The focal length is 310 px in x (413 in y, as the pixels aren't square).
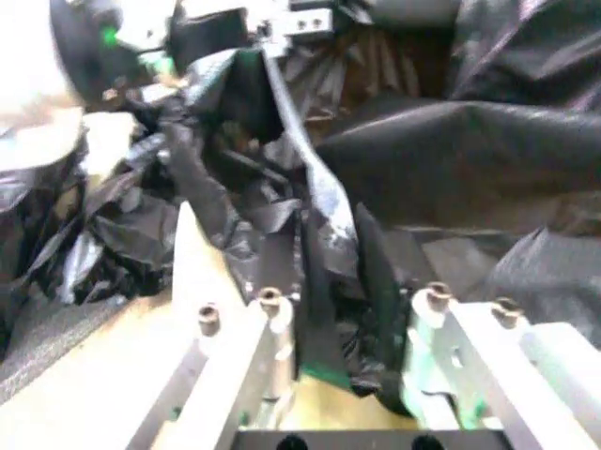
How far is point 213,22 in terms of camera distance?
0.17 m

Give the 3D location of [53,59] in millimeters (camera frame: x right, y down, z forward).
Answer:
(-139, -72, 173)

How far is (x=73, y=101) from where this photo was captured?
0.622ft

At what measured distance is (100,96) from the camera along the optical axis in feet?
0.62

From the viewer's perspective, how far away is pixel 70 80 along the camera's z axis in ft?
0.59

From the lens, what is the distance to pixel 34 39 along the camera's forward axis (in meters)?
0.17

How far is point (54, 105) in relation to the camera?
19.0 centimetres

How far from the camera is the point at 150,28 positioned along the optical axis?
169 mm

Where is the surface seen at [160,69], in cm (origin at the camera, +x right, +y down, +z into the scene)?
(-8.1, -7.0, 18.0)

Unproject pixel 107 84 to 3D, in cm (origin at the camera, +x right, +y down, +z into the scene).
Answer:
(-11.6, -6.6, 18.5)

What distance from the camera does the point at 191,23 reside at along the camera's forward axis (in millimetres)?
170

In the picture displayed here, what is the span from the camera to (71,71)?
6.99 inches
